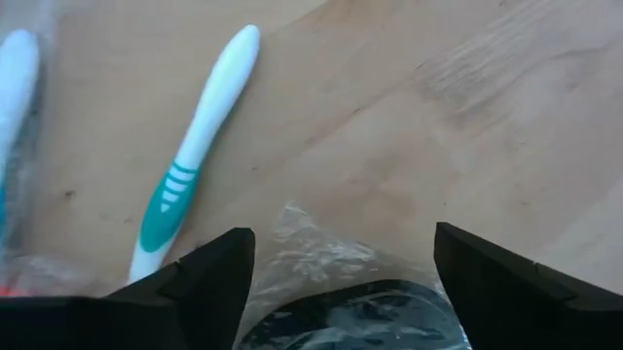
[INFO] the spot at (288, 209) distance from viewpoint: 4.8 in.
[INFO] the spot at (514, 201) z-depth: 5.4 in.
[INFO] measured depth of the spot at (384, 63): 5.3 in.
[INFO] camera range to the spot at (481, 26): 5.7 in.
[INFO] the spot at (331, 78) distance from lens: 5.2 in.
